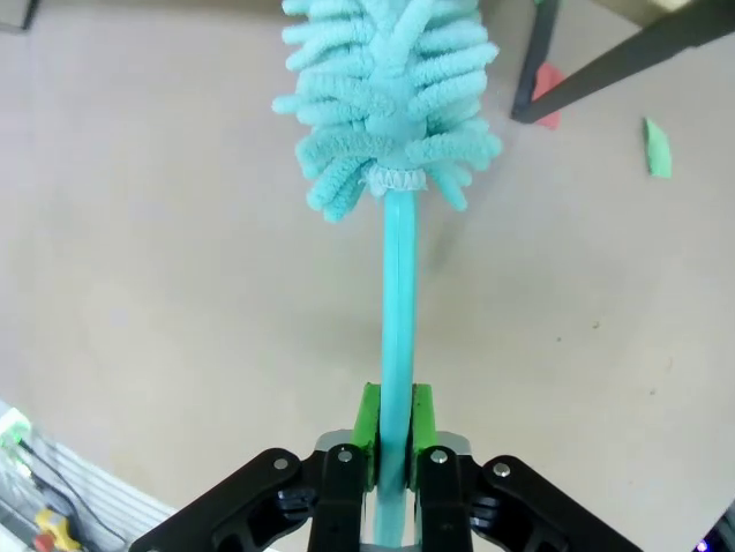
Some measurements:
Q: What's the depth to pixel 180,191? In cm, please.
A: 24.8 centimeters.
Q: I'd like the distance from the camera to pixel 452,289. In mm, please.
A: 246 millimeters.
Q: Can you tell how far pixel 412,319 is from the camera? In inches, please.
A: 4.7 inches.
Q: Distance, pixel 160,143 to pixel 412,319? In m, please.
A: 0.217 meters.
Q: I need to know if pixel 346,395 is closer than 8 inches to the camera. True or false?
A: False.
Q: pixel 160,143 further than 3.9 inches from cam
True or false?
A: True.
